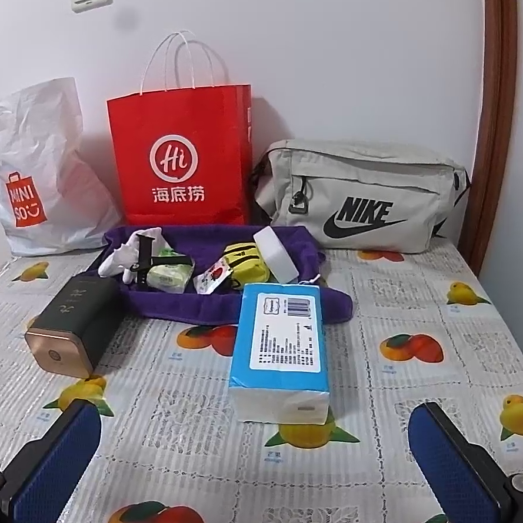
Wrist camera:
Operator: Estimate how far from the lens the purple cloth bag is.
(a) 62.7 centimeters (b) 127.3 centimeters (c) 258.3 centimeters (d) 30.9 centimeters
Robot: a
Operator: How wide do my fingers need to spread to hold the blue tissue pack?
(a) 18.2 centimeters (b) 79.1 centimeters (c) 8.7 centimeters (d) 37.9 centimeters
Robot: c
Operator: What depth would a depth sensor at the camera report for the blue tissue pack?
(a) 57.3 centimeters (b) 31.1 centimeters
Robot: b
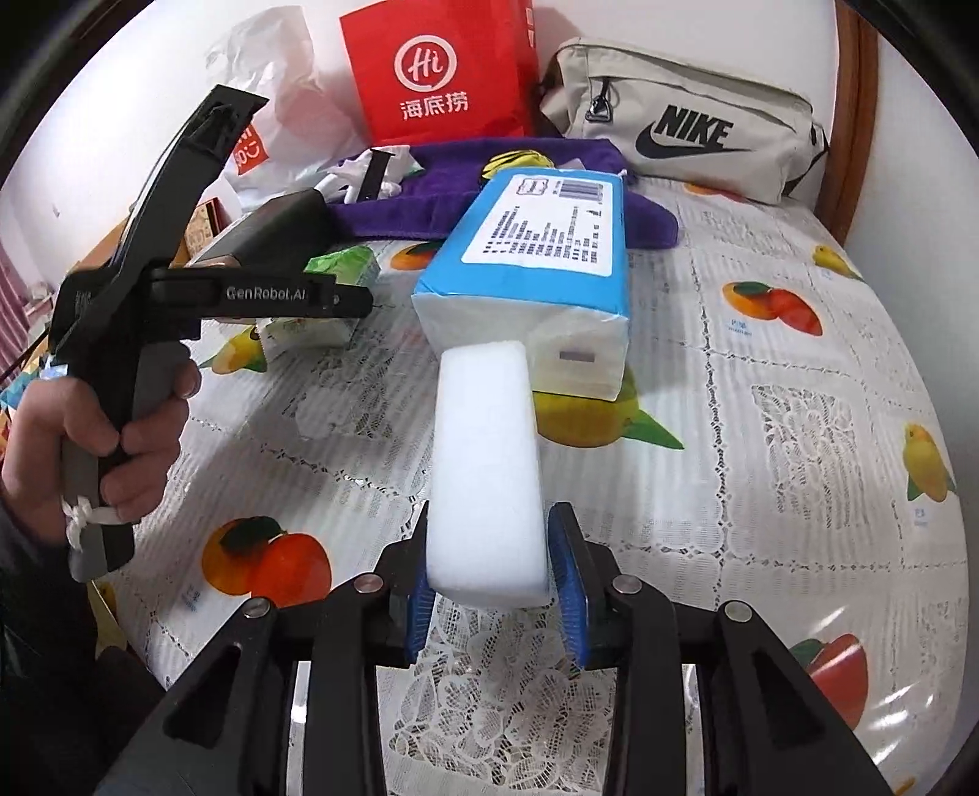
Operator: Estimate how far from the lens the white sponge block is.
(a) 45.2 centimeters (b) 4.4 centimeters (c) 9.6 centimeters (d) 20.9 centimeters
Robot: c
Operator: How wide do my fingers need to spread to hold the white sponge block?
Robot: 3.1 centimeters.
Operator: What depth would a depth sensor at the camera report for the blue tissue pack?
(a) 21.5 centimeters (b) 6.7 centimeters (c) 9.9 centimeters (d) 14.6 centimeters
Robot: d
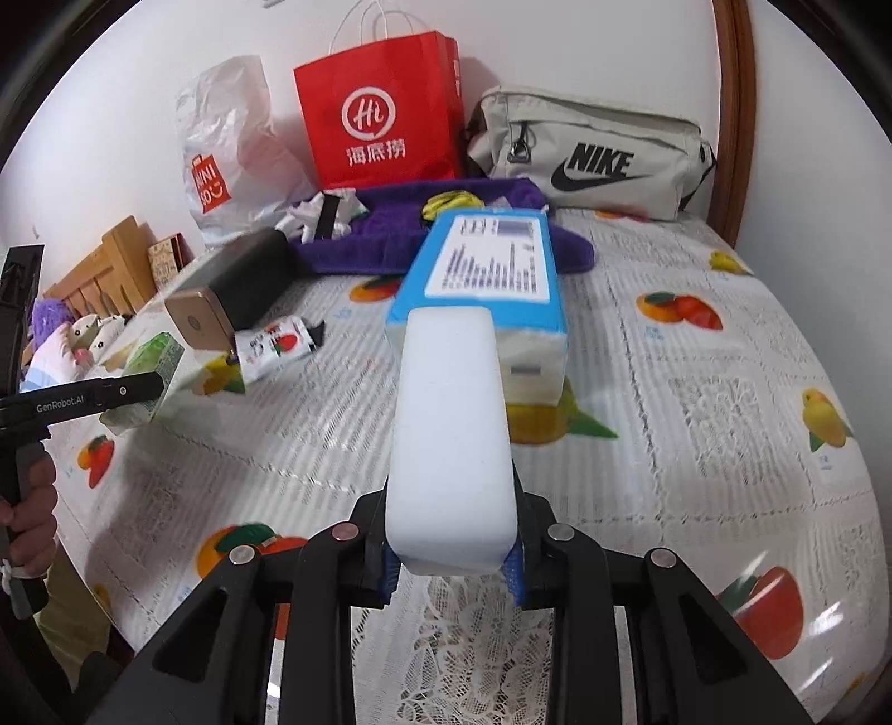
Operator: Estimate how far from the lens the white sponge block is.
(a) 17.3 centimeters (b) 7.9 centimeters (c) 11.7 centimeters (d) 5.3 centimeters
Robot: b
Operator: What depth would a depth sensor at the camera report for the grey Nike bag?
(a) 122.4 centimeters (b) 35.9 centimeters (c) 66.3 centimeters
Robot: b
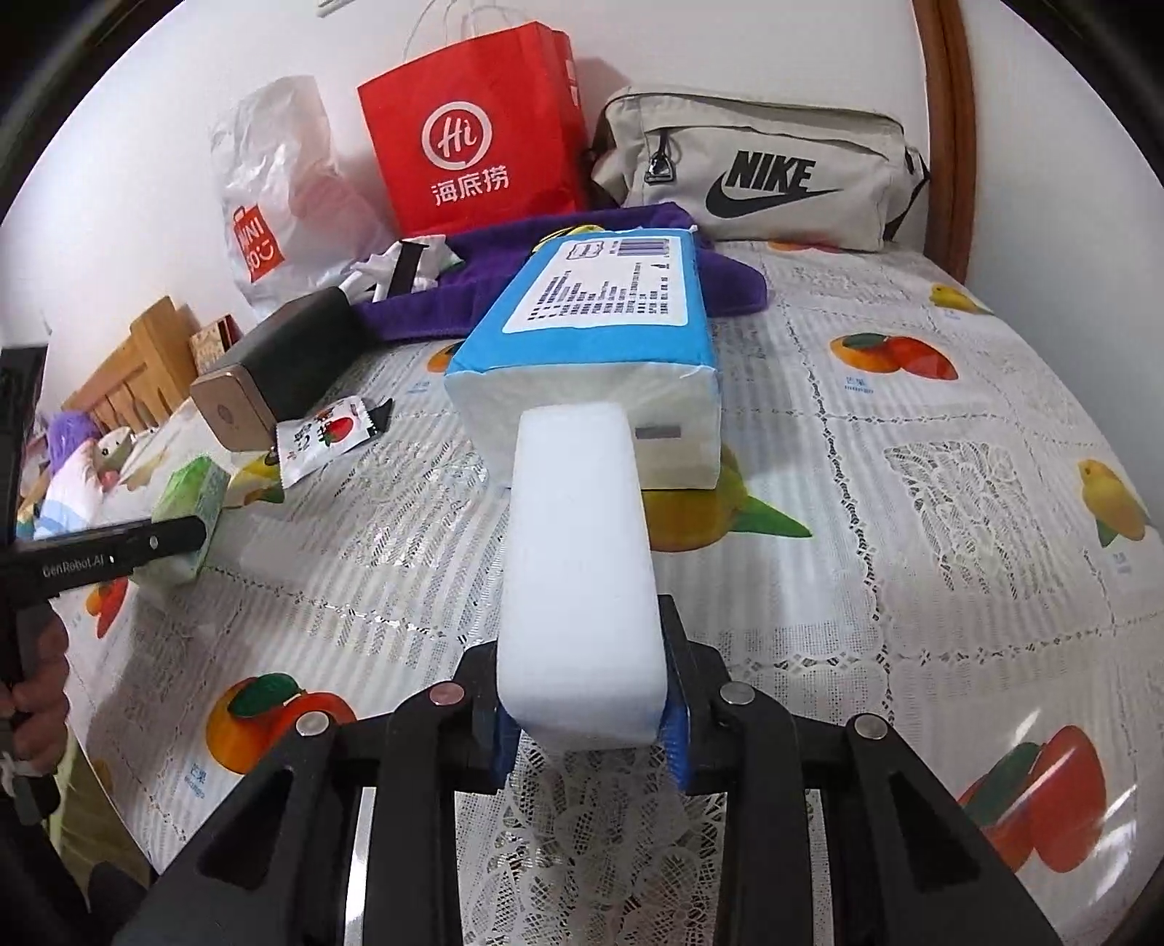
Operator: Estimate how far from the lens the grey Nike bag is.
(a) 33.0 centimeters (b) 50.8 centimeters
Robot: a
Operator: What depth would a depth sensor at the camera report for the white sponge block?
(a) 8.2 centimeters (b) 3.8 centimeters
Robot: a
